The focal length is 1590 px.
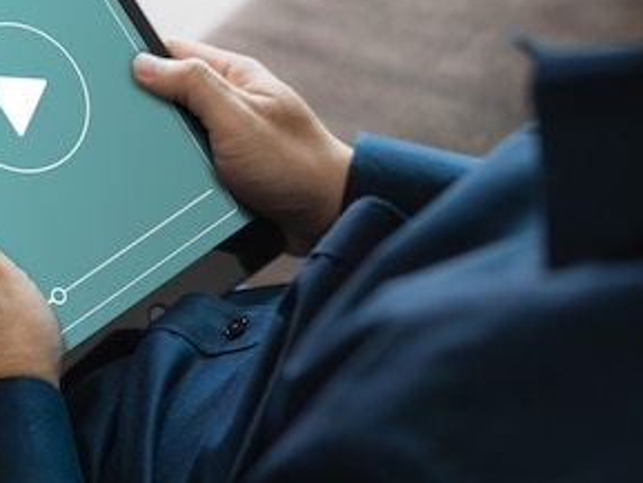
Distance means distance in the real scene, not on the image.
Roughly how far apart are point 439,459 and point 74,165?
44 cm

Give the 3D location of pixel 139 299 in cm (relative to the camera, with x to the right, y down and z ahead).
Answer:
(-10, 3, 84)

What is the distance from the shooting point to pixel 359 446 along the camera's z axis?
0.46 metres

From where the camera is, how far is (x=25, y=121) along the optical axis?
843 mm

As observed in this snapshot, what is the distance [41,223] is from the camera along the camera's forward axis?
832 mm

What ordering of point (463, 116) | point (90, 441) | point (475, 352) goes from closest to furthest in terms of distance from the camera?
point (475, 352) → point (90, 441) → point (463, 116)

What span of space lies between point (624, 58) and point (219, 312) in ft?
1.30

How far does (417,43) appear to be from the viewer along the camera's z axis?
1.23 meters

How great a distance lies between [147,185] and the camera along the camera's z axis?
86 cm

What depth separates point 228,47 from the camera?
1.22 metres

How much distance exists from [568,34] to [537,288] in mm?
784

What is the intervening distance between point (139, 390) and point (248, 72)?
9.1 inches

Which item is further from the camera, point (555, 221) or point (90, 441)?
point (90, 441)

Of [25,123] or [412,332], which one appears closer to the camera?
[412,332]

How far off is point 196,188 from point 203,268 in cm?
5

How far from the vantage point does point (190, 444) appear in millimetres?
754

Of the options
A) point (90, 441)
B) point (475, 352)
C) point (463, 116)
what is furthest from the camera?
point (463, 116)

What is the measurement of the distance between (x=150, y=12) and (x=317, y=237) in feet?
3.69

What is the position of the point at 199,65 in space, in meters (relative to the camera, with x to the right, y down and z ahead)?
(-0.07, -0.10, 0.88)

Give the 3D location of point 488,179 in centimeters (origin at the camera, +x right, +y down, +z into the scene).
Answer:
(6, -2, 61)

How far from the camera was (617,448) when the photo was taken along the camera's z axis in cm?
44

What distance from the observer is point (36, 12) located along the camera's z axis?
0.87 m
